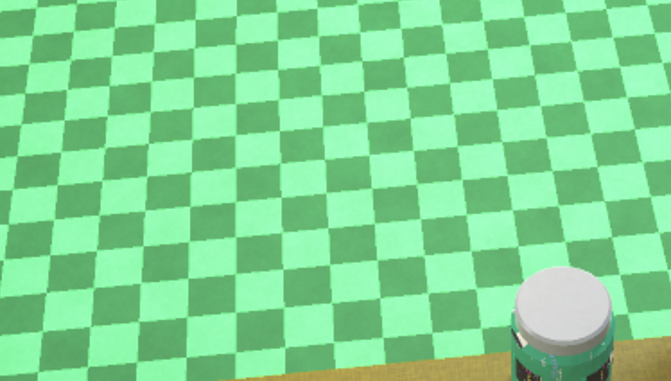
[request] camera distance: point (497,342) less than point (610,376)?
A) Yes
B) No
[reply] B) No
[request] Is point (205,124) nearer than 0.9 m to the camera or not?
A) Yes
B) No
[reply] B) No
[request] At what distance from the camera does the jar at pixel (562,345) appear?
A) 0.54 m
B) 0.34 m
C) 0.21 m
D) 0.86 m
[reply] D) 0.86 m
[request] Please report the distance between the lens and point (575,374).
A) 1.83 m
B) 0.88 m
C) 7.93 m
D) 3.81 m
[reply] B) 0.88 m
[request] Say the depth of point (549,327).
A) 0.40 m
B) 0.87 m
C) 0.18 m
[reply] B) 0.87 m
